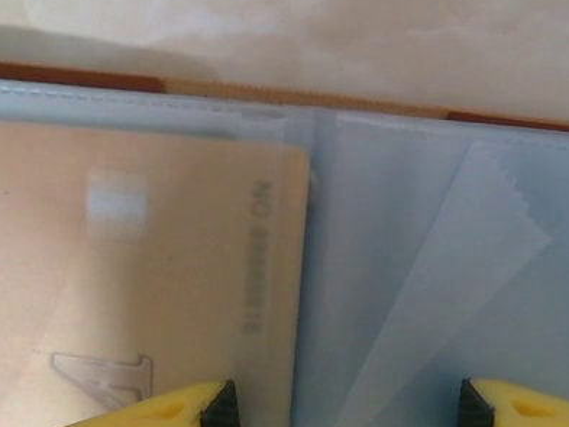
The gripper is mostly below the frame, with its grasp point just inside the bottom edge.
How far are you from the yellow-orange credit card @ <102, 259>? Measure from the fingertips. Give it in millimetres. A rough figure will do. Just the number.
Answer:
46
